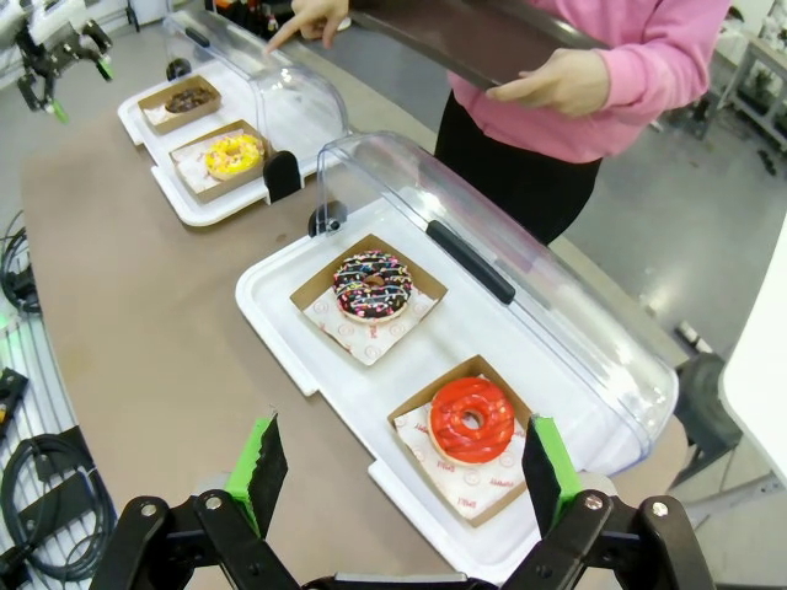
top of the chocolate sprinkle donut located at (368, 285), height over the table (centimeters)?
4.9 centimeters
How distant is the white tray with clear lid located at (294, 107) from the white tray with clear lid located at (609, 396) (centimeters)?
51.4 centimeters
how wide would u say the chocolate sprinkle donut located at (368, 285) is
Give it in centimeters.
9.0 centimeters
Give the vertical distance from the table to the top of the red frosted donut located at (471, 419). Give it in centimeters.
4.9 centimeters
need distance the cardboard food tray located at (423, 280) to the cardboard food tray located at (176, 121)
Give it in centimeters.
55.0 centimeters
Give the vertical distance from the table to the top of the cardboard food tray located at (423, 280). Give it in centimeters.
4.1 centimeters
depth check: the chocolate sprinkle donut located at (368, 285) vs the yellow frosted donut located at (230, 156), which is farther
the yellow frosted donut
